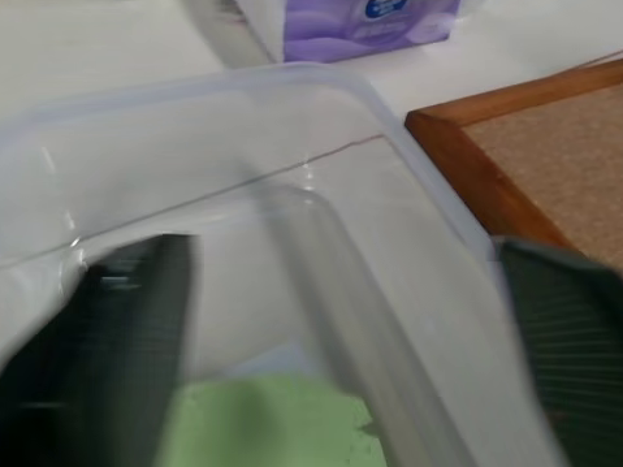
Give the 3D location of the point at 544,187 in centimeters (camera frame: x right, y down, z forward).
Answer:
(10.7, -2.1, 24.0)

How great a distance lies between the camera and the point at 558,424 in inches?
3.22

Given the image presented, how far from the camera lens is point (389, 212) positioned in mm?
230

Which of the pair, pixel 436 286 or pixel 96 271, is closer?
pixel 96 271

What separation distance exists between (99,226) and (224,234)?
0.171 feet

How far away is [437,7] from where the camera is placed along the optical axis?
30.9 centimetres

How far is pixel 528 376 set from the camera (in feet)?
0.301

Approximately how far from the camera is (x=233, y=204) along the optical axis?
8.88 inches

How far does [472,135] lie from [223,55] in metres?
0.150

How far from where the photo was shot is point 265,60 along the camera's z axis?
0.301 m

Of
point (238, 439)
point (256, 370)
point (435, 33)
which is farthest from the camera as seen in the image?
point (435, 33)

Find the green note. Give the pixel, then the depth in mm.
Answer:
(273, 450), 150 mm

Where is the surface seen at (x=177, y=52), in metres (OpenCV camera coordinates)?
(-0.080, -0.108, 0.298)

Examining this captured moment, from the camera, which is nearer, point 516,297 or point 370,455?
point 516,297

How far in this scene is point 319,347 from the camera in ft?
0.603

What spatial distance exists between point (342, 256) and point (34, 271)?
0.120m

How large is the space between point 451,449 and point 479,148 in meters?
0.142

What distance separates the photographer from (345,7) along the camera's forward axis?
0.892 ft
